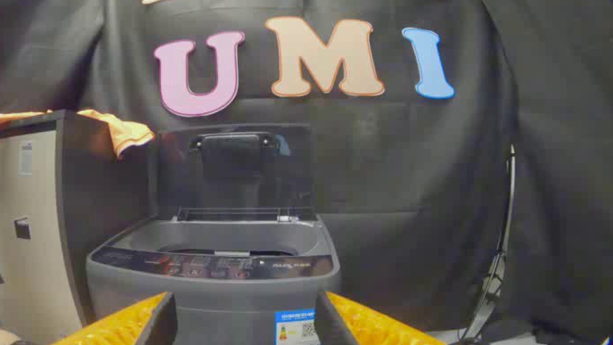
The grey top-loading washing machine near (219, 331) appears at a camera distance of 12.9 inches.
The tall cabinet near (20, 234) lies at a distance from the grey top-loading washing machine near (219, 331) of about 14.9 inches.
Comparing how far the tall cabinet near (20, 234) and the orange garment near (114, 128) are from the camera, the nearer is the tall cabinet.
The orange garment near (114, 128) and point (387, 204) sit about 28.5 inches from each other.
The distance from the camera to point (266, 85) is 30.7 inches.
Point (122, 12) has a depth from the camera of 29.8 inches.
